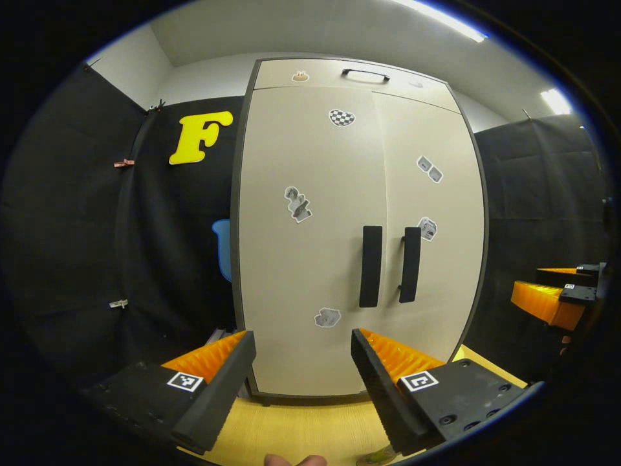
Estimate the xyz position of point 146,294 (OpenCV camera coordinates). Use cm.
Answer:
(-72.6, 31.0, 66.6)

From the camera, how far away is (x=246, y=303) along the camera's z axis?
336mm

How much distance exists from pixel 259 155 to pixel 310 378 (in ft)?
1.686

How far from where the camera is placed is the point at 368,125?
1.070 ft

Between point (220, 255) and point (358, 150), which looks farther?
point (220, 255)

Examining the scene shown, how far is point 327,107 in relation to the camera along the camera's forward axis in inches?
12.79

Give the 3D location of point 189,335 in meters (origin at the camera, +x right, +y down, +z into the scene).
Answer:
(-0.562, 0.543, 0.731)

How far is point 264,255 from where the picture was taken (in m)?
0.331

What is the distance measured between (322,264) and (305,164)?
0.616 ft

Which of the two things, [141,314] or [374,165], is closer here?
[374,165]

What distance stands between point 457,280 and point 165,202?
101.4 cm

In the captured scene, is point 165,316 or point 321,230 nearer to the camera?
point 321,230

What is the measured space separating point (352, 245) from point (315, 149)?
192 millimetres

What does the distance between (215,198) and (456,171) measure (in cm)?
79.7

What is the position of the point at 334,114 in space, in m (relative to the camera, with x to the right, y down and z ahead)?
(0.046, -0.248, 0.324)

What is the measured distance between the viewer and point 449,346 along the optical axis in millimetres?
346

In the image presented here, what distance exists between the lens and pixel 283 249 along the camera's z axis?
0.329 m

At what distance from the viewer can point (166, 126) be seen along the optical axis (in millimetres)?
685

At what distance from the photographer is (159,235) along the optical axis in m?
0.691

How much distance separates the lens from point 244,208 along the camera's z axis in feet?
1.083

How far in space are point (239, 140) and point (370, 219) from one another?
0.282 meters
